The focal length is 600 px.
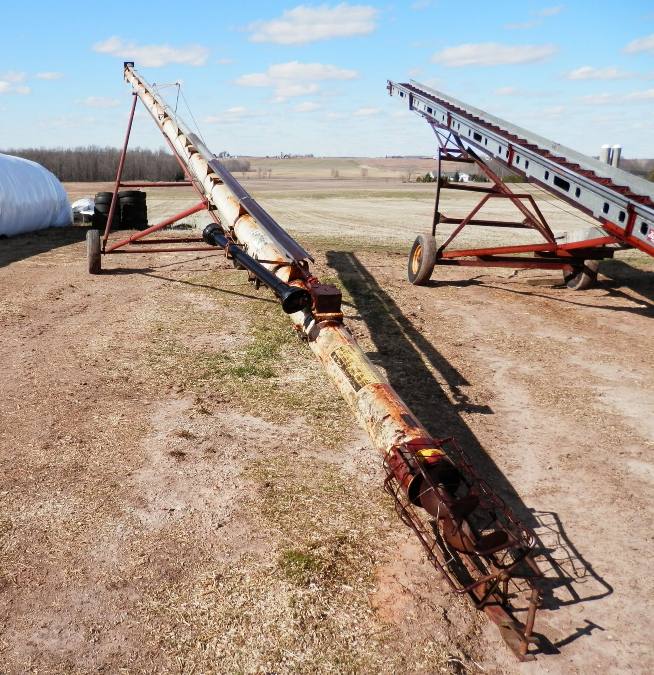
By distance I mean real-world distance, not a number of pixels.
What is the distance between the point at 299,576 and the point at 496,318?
6.32m

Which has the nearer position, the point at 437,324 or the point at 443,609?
the point at 443,609

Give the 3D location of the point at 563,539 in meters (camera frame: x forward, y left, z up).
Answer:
(3.88, -1.54, -1.32)

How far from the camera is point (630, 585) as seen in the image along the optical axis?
11.4ft

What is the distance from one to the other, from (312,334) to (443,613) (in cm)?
242

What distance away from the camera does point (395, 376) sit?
6.48 m

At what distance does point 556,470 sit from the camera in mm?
4723

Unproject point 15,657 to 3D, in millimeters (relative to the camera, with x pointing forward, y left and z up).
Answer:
(2805, 1469, -1511)

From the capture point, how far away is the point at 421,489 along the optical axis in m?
3.32

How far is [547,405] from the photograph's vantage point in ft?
19.4

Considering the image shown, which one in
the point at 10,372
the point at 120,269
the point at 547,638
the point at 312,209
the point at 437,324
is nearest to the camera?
the point at 547,638

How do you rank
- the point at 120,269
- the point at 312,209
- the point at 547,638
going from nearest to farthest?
the point at 547,638 → the point at 120,269 → the point at 312,209

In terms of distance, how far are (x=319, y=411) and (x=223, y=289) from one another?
4.97m

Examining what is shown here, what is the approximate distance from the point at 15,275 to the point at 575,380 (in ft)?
31.4

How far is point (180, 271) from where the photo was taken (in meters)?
11.4

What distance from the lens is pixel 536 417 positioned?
223 inches

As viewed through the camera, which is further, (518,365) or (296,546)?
(518,365)

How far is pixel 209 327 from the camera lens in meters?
7.98

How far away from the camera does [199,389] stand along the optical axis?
235 inches

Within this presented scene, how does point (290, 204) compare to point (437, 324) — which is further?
point (290, 204)

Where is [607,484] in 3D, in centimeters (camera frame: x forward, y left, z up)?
(454, -214, -112)

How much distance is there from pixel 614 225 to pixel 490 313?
2375 mm

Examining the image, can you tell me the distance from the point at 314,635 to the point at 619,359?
19.0ft
